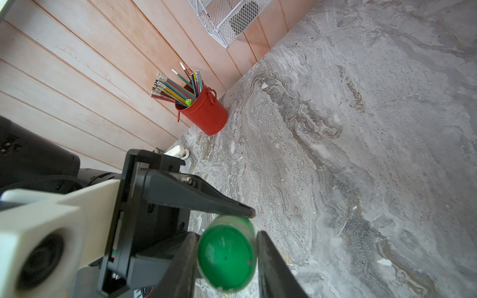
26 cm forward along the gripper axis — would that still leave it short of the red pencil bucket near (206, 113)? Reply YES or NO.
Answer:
YES.
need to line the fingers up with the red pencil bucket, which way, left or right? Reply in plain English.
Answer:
I'd say left.
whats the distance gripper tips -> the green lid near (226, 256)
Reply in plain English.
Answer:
Around 0.8 cm to the green lid near (226, 256).
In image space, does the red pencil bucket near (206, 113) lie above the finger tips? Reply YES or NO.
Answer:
YES.
